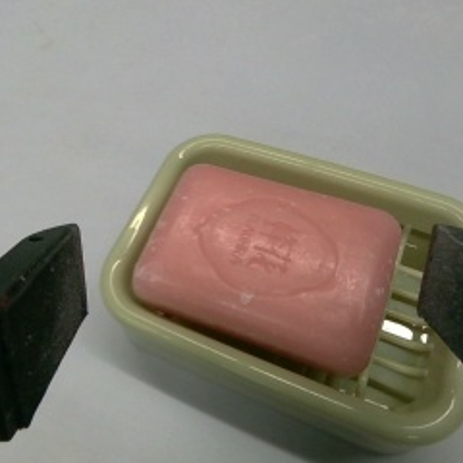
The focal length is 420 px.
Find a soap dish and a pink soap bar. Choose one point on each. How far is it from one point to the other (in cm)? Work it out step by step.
Soap dish: pixel (392, 409), depth ~ 12.2 cm
Pink soap bar: pixel (265, 265), depth ~ 12.8 cm
Gap across the image ~ 5.6 cm
Depth gap = 12.8 - 12.2 = 0.6 cm
Straight-line distance = sqrt(gap across the image**2 + depth gap**2) = sqrt(5.6**2 + 0.6**2) = 5.6 cm
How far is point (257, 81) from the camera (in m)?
0.228
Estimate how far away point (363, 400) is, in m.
0.124
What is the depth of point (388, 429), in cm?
11.6
